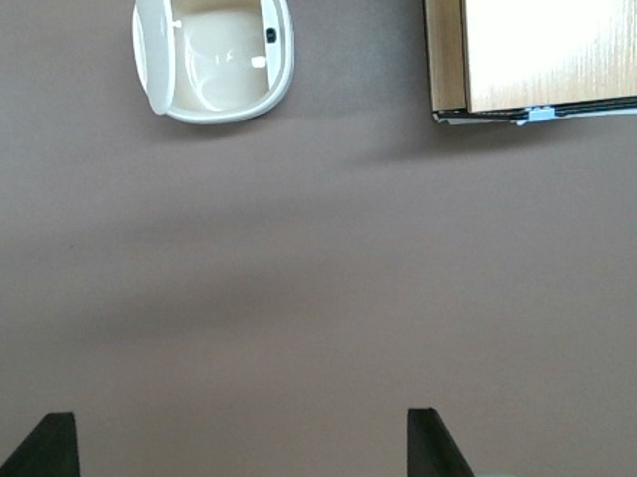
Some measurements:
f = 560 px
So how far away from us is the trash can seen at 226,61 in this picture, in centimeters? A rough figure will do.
58 centimeters
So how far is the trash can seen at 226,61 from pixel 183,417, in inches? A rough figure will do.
16 inches
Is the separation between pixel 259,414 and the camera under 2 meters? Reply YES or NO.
YES
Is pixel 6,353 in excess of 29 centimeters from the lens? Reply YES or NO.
YES
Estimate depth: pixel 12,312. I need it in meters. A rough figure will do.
0.64 meters
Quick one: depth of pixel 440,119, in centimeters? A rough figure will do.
57 centimeters
